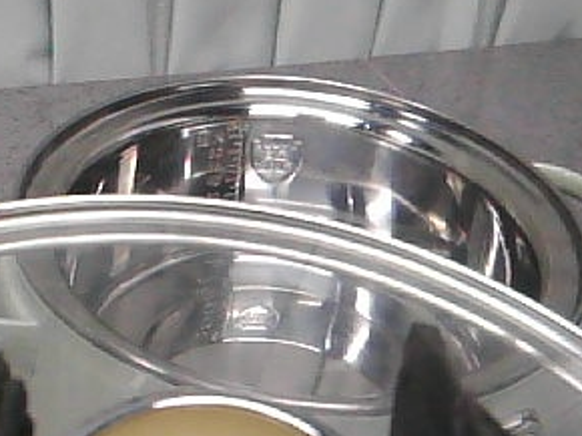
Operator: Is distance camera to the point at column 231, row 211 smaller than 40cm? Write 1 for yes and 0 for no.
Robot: 1
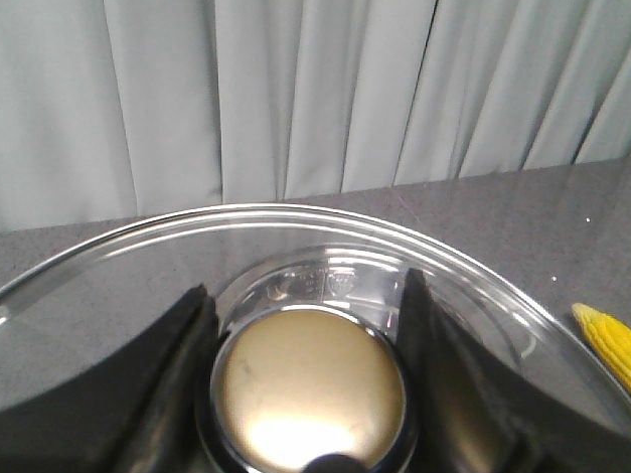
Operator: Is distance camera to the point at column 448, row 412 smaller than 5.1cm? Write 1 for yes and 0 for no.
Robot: 0
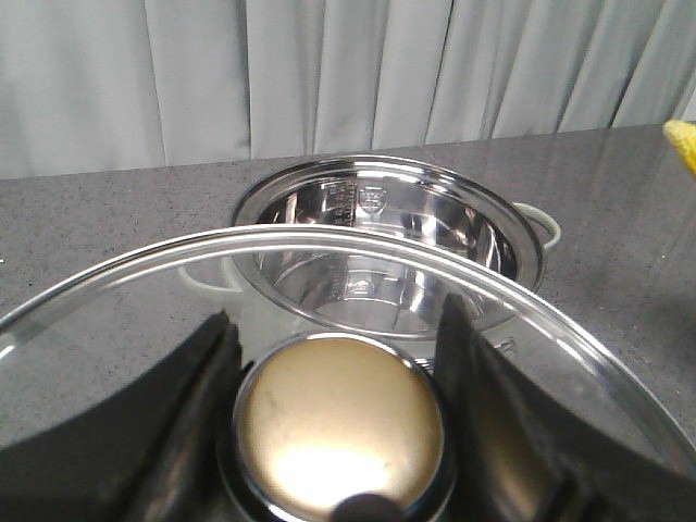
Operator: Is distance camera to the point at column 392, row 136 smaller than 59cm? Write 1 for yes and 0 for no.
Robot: 0
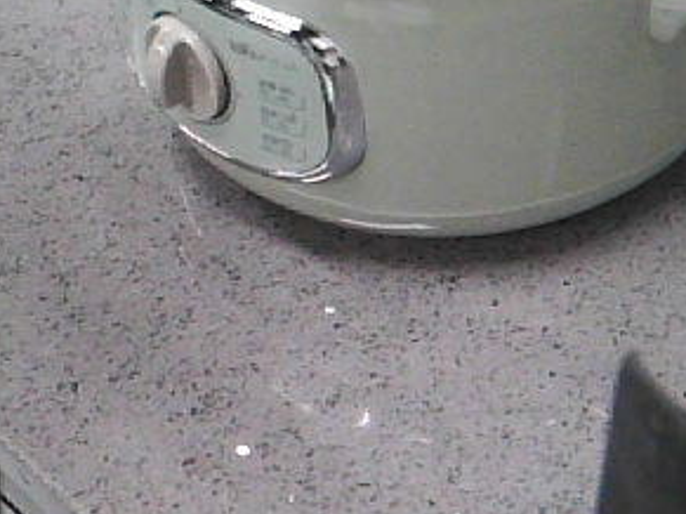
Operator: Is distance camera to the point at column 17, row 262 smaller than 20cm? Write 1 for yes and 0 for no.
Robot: 0
